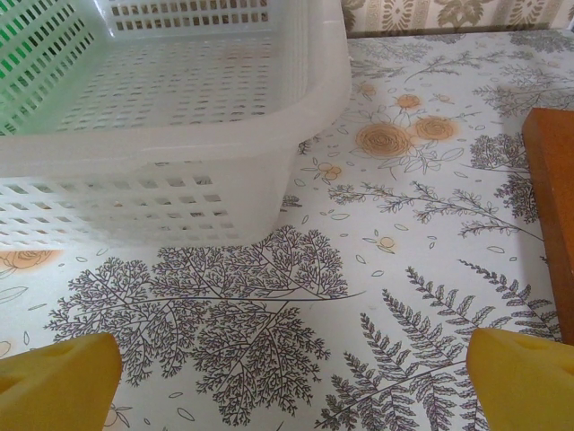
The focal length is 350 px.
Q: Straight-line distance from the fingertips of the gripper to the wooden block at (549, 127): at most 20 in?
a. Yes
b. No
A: a
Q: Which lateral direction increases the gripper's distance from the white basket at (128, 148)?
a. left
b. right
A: b
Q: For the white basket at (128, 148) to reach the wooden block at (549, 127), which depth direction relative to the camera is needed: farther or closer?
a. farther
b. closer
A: a
